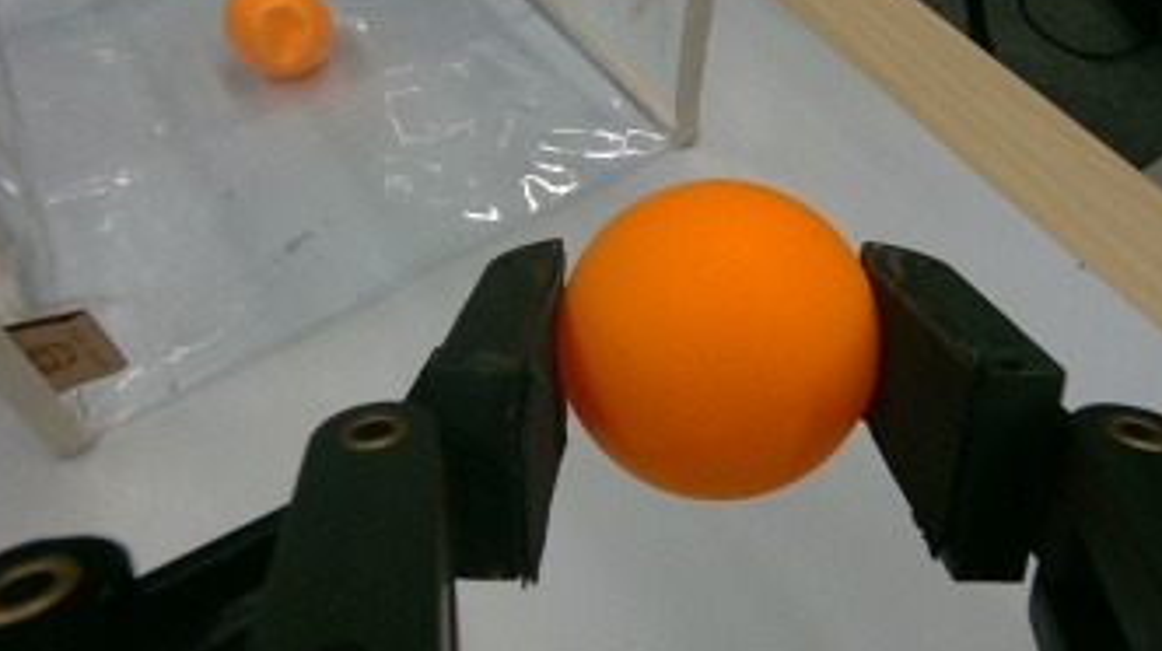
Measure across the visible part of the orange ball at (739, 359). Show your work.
True size ≈ 3.3 cm
Edges: (606, 226), (831, 451)
Size in pixels = √((831 - 606)² + (451 - 226)²) = 318 px
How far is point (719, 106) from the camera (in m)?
0.34
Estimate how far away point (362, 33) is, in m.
0.34
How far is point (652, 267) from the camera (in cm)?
7.5
